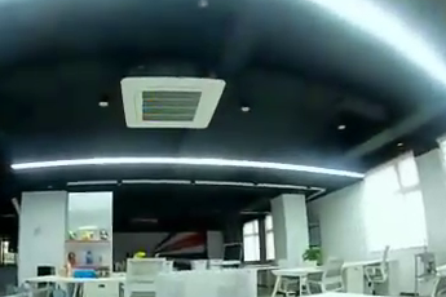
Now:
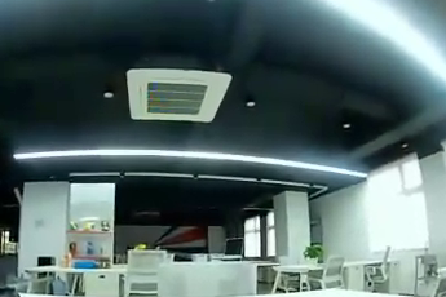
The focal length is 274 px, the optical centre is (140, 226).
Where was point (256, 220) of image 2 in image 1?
[255, 223]
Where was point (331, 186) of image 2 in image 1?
[328, 188]
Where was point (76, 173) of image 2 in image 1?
[74, 182]
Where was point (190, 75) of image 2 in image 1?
[184, 82]
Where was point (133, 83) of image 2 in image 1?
[128, 91]
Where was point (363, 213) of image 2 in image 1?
[361, 214]
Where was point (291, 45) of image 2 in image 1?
[284, 49]
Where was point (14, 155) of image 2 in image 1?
[12, 165]
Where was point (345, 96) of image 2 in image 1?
[340, 97]
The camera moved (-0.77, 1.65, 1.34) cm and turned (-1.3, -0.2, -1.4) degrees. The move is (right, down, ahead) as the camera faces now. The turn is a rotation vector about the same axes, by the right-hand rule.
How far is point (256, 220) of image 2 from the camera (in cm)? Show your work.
Match in image 1: (255, 223)
Lens distortion: too large to triangulate
Estimated depth: about 568.3 cm
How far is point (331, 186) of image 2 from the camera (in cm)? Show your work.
Match in image 1: (328, 188)
Lens distortion: too large to triangulate
Estimated depth: about 520.8 cm
